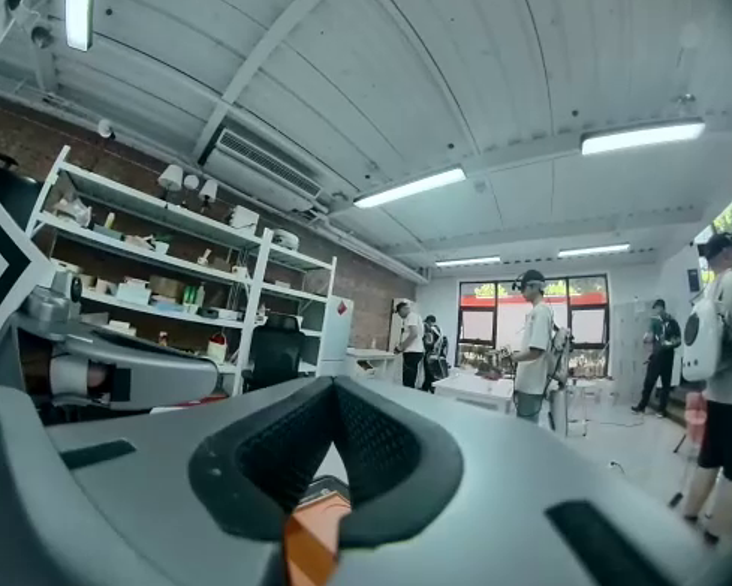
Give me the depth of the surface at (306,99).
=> 1.5 metres
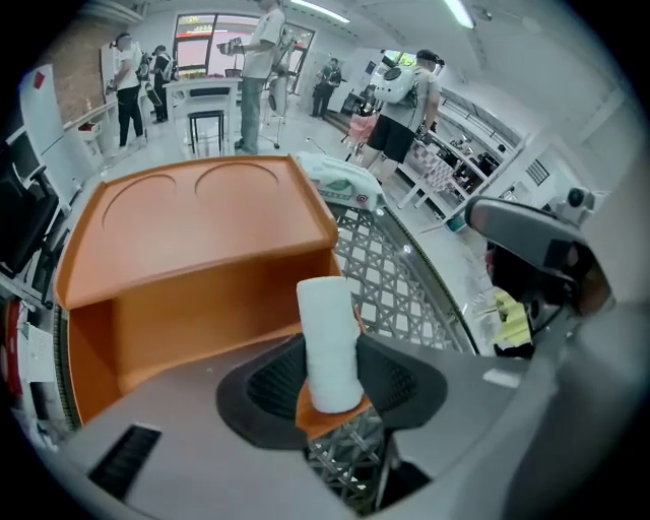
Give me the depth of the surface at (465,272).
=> 1.7 metres
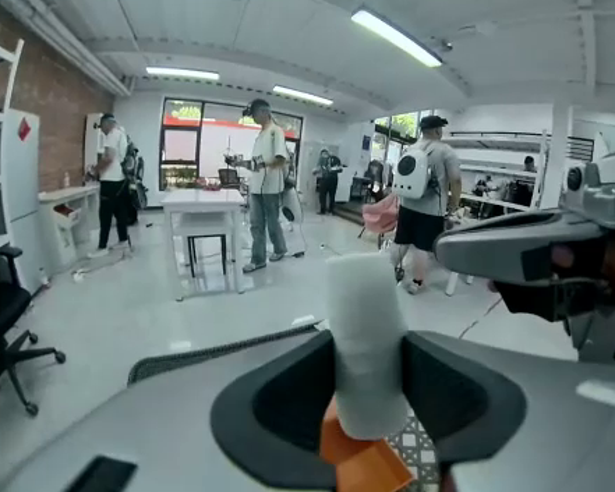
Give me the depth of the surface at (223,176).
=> 4.5 metres
